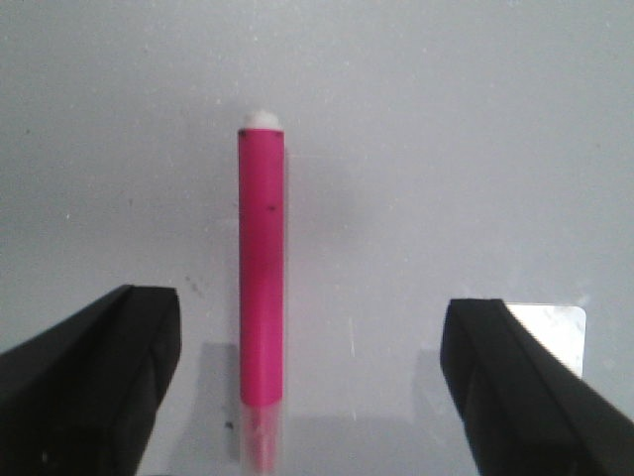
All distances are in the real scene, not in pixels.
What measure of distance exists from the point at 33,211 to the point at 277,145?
0.097 meters

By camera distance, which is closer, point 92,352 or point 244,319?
point 92,352

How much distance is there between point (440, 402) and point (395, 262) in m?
0.056

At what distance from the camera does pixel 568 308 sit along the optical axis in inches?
7.22

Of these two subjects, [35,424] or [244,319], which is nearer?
[35,424]

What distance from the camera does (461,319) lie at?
9.9cm

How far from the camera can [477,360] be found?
3.48 inches

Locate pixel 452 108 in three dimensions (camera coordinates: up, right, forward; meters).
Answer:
(0.039, 0.049, 0.179)

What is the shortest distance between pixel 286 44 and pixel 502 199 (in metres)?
0.098

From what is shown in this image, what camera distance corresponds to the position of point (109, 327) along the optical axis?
3.61 inches

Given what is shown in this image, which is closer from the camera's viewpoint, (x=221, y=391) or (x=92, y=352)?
(x=92, y=352)

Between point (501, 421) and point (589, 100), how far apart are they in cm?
14.5

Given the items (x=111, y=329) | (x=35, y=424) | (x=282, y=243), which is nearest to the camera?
(x=35, y=424)

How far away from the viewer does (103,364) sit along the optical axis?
0.267 ft

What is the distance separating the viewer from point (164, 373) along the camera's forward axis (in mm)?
95

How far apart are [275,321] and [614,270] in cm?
12.7

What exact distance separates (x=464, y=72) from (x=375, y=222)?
63mm

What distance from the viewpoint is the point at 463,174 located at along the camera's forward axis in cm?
18.1

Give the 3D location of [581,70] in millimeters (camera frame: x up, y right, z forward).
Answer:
(53, 96, 178)

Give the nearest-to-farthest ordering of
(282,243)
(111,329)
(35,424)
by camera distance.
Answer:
(35,424) → (111,329) → (282,243)

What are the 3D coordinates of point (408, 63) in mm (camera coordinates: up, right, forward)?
(56, 33, 178)

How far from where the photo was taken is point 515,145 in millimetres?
180

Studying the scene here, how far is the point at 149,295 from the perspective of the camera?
4.06 inches
